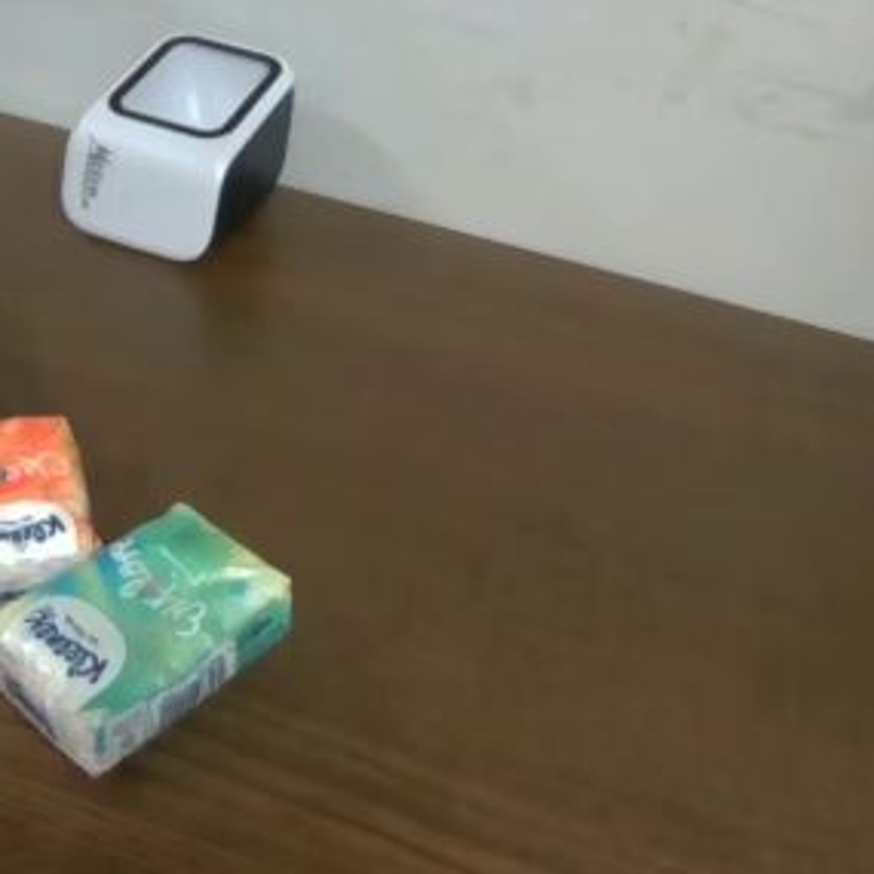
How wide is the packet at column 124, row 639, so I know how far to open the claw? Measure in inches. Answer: 2.1 in
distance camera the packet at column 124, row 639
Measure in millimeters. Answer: 275 mm
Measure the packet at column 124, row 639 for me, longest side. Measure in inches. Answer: 3.0 in
